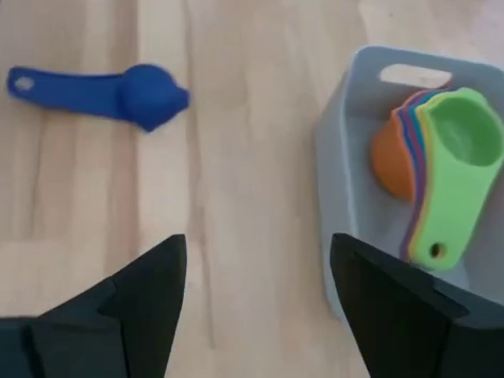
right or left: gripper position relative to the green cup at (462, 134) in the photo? Left.
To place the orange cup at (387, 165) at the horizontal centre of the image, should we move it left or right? Left.
